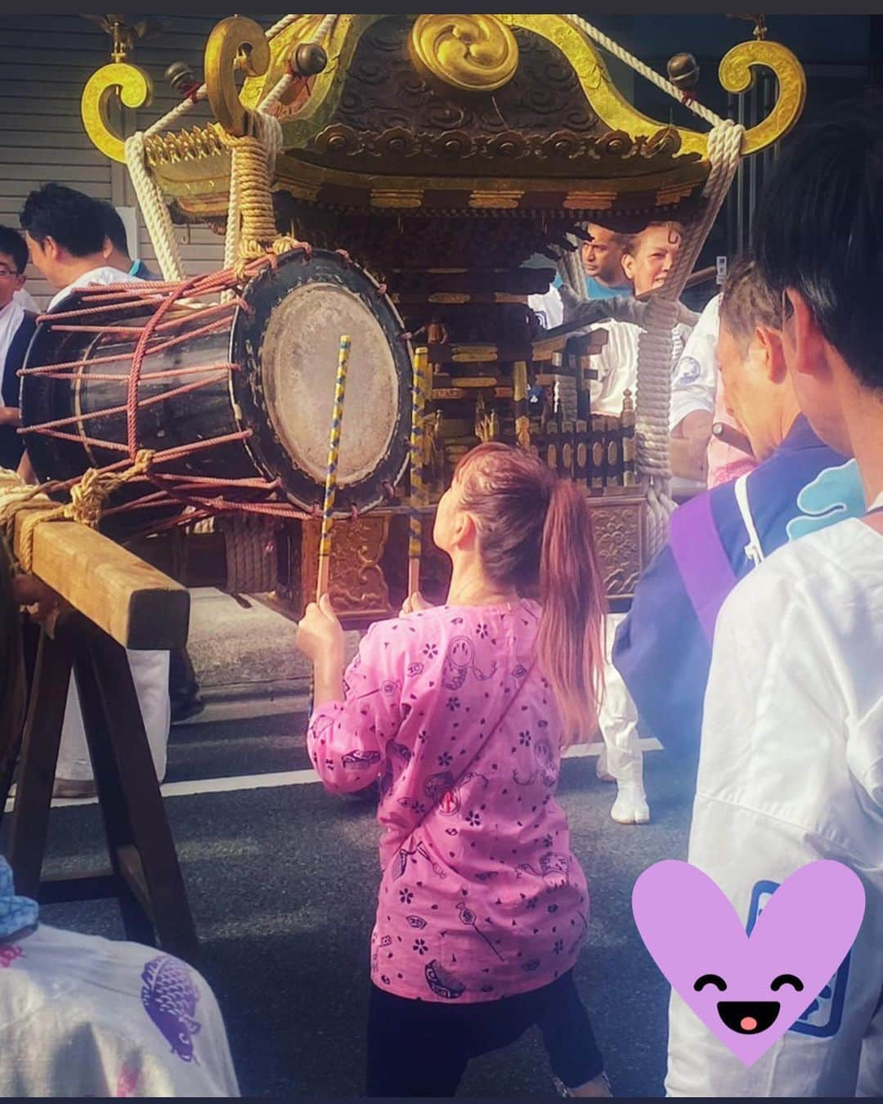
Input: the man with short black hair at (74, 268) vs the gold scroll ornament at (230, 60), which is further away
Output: The man with short black hair.
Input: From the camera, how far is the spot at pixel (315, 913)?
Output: About 4.92 m.
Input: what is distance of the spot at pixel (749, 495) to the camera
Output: About 3.98 m.
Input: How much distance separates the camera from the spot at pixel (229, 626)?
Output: About 5.27 m.
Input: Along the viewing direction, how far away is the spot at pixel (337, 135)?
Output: About 4.59 m.
